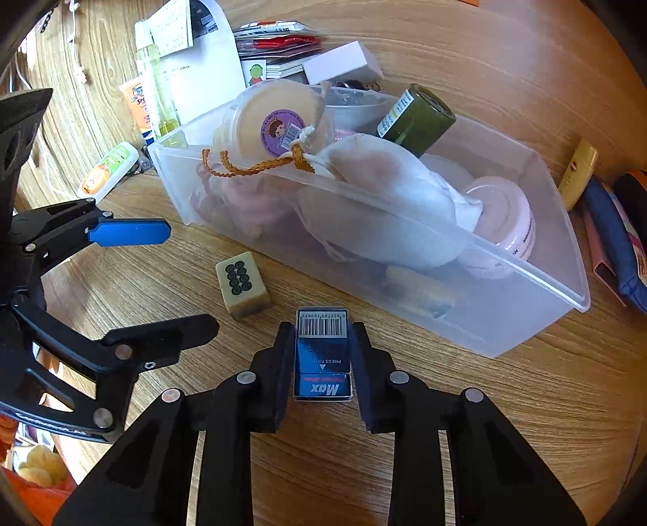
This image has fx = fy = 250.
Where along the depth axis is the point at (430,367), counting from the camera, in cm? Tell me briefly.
11.7 cm, roughly.
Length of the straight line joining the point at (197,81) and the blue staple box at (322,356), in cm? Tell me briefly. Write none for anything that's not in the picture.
32.6 cm or so.
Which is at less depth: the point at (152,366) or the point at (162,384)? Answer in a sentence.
It's the point at (152,366).
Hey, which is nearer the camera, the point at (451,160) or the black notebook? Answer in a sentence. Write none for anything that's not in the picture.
none
